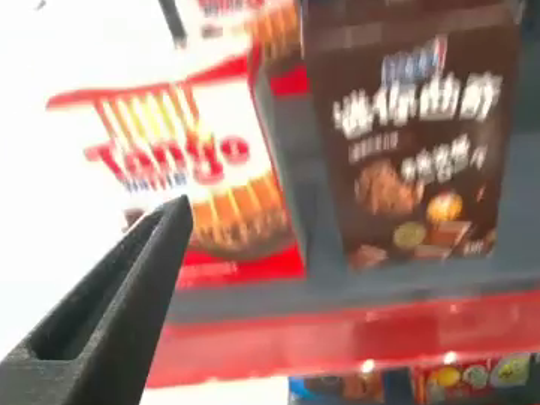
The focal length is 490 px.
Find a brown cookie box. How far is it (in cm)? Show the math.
Pixel: (413, 126)
Endpoints: (323, 135), (509, 114)
Apparent span = √((509 − 323)² + (135 − 114)²) = 187 px
Real span ≈ 8.9 cm
Distance = focal length × real span ÷ apparent span = 490 × 8.9 ÷ 187 = 23.3 cm
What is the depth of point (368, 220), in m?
0.276
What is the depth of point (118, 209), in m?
0.265
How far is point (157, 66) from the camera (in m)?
0.228
